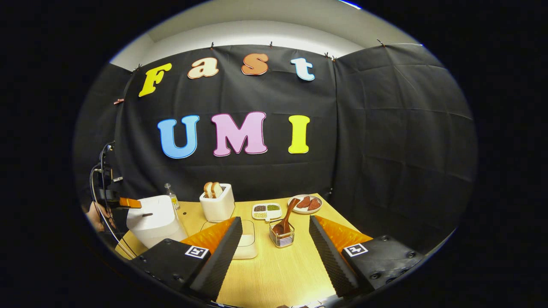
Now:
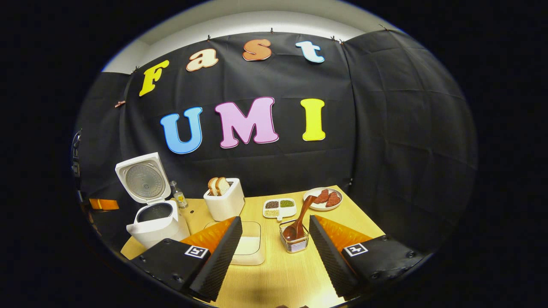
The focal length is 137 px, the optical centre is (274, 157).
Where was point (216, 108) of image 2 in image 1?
[213, 119]
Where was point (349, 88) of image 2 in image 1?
[334, 106]
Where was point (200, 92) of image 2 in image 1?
[198, 100]
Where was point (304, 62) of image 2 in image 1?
[295, 79]
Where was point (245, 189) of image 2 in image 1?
[235, 194]
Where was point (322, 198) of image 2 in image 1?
[304, 203]
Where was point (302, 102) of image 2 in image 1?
[290, 118]
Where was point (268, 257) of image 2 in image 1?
[260, 251]
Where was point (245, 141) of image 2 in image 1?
[237, 151]
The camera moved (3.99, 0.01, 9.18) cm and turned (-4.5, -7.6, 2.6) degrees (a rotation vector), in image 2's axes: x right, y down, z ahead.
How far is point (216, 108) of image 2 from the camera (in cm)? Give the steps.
In image 1: (213, 119)
Lens distortion: too large to triangulate
Estimated depth ≈ 69.3 cm
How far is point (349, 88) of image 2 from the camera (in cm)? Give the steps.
In image 1: (334, 106)
Lens distortion: too large to triangulate
Estimated depth ≈ 78.6 cm
